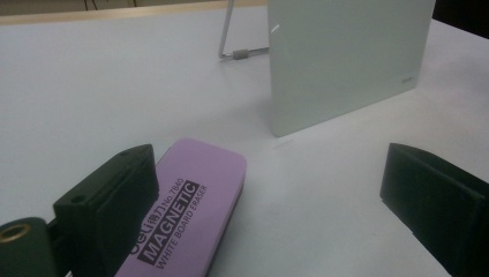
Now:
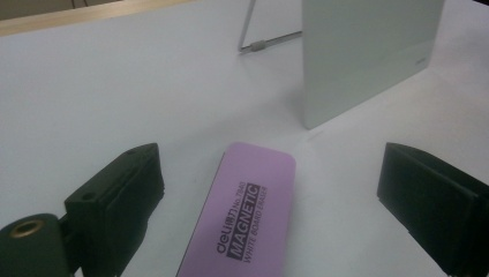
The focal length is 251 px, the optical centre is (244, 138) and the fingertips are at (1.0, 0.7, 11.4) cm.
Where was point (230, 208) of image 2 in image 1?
[158, 205]
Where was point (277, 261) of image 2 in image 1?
[196, 270]
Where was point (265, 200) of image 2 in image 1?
[201, 200]
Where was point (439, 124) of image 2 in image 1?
[424, 142]
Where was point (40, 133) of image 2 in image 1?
out of view
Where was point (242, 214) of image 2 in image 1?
[170, 213]
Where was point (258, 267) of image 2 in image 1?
[173, 274]
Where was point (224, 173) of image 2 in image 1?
[162, 168]
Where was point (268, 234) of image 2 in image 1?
[192, 238]
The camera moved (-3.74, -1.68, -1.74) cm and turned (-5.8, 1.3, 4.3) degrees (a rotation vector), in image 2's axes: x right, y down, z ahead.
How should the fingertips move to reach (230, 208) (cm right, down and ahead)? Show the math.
Match in image 1: (158, 205)
Lens distortion: small
With the camera's turn undone = (158, 205) rotated by (5.8, -1.3, -4.3) degrees = (158, 185)
Disparity in x = 158 - 230 = -72 px
Pixels from centre = 158 - 244 = -86 px
Depth = (focal length * move right - pixels from centre * move ahead) / disparity = (251 * (-3.74) - (-86) * (-1.74)) / (-72) = (-938.74 - 149.64) / (-72) = -1088.38 / (-72) = 15.1 cm
Right of the camera = (x - centre x) * depth / focal length = (230 - 244) * 15.1 / 251 = -0.8 cm
Down from the camera = (y - centre y) * depth / focal length = (208 - 138) * 15.1 / 251 = 4.2 cm
From the fingertips = (right, down, depth) - fingertips = (-0.8, 4.2, 15.1) - (1.0, 0.7, 11.4) = (-1.8, 3.5, 3.7) cm
Between the fingers? no
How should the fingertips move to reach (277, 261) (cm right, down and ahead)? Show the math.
Match in image 1: (196, 270)
Lens distortion: small
With the camera's turn undone = (196, 270) rotated by (5.8, -1.3, -4.3) degrees = (201, 243)
Disparity in x = 201 - 277 = -76 px
Pixels from centre = 201 - 244 = -43 px
Depth = (focal length * move right - pixels from centre * move ahead) / disparity = (251 * (-3.74) - (-43) * (-1.74)) / (-76) = (-938.74 - 74.82) / (-76) = -1013.56 / (-76) = 13.3 cm
Right of the camera = (x - centre x) * depth / focal length = (277 - 244) * 13.3 / 251 = 1.7 cm
Down from the camera = (y - centre y) * depth / focal length = (261 - 138) * 13.3 / 251 = 6.5 cm
From the fingertips = (right, down, depth) - fingertips = (1.7, 6.5, 13.3) - (1.0, 0.7, 11.4) = (0.7, 5.8, 1.9) cm
Between the fingers? no
